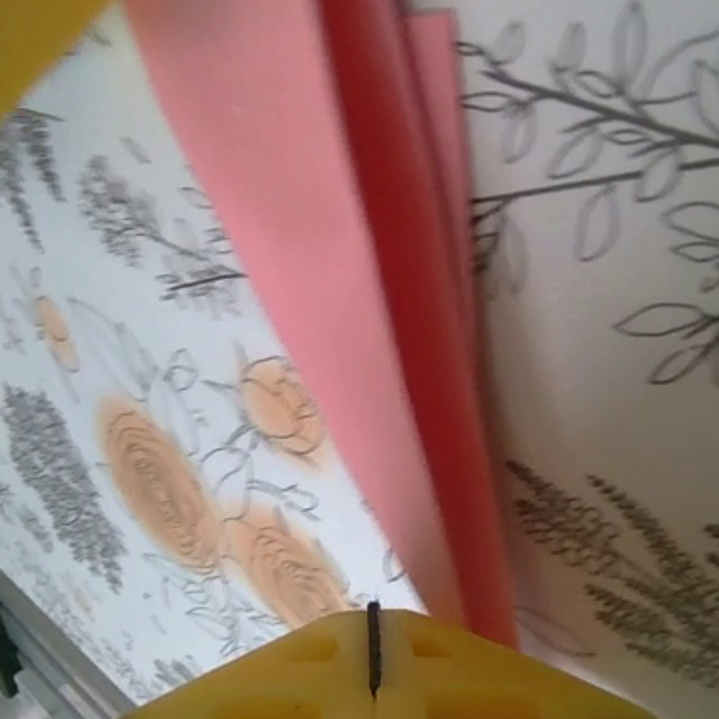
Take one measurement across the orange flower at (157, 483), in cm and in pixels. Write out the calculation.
True size ≈ 4.2 cm
Endpoints: (100, 407), (216, 562)
Size in pixels = √((216 - 100)² + (562 - 407)²) = 194 px
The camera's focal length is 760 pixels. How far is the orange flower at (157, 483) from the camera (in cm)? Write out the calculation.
Depth = focal length × true size / size in pixels = 760 × 4.2 / 194 = 16.5 cm
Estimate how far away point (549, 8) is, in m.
0.062
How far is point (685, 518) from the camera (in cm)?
7.4
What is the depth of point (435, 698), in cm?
7.0
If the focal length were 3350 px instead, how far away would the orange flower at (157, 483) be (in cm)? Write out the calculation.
Depth = focal length × true size / size in pixels = 3350 × 4.2 / 194 = 72.5 cm
